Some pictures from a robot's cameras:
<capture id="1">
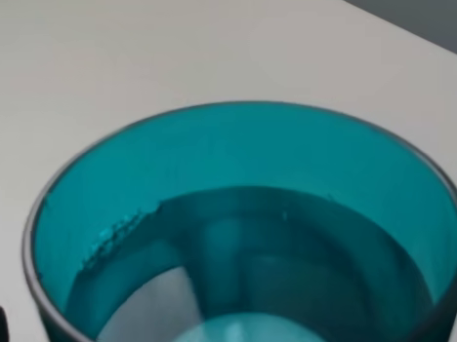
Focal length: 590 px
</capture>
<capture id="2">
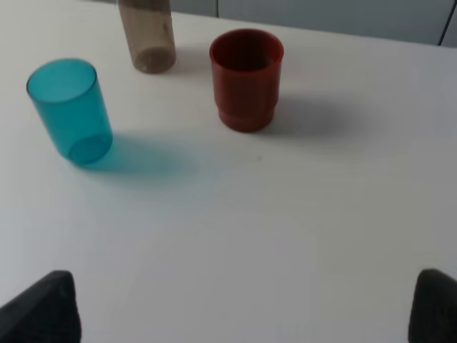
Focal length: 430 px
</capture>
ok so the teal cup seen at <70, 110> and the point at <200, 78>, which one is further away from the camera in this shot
That's the point at <200, 78>.
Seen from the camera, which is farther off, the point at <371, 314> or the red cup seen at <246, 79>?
The red cup seen at <246, 79> sits farther back.
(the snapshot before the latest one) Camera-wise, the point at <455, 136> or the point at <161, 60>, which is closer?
It's the point at <455, 136>.
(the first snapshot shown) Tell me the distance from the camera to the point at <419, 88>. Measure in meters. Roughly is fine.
Around 0.33 m.
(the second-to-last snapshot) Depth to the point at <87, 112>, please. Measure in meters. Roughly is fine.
About 0.33 m from the camera.
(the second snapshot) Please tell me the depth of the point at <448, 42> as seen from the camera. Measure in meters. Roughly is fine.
0.71 m or so.
